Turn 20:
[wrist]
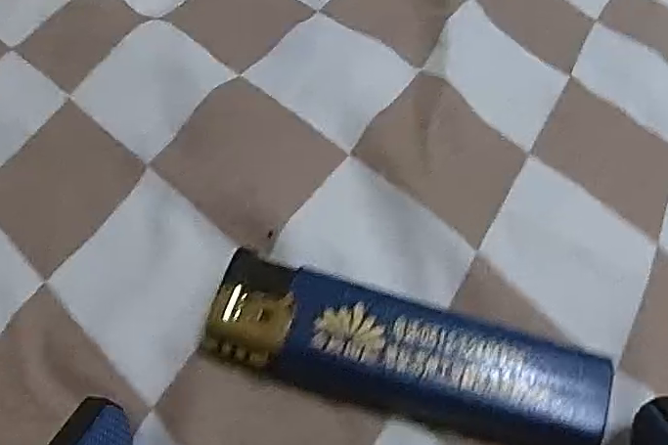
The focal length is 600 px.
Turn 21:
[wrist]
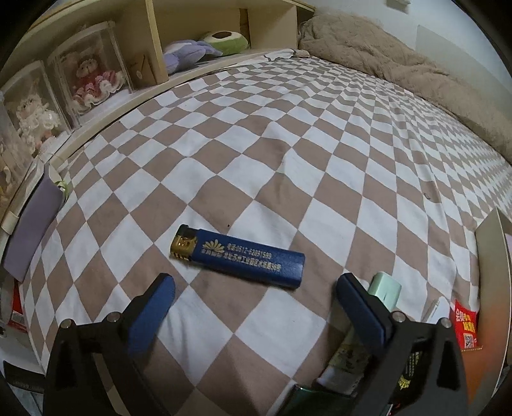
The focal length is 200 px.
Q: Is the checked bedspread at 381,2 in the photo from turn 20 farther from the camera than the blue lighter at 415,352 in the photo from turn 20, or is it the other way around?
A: checked bedspread
